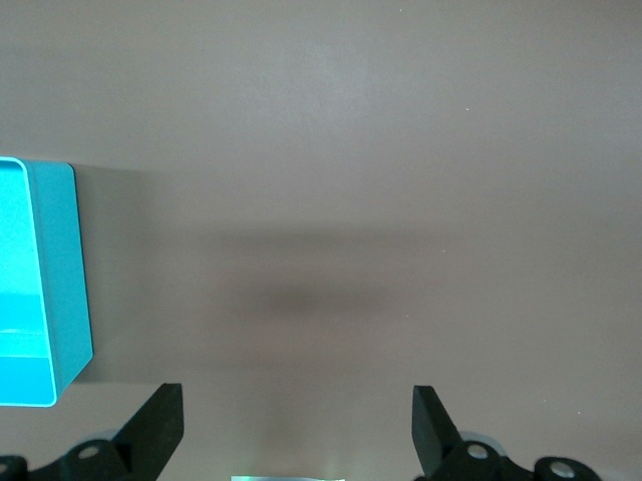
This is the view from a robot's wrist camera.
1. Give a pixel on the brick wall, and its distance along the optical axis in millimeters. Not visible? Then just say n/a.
n/a
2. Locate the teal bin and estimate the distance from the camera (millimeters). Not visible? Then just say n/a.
[45, 281], 475 millimetres
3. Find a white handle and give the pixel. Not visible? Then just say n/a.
n/a
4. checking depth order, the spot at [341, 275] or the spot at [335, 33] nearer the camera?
I'd say the spot at [335, 33].
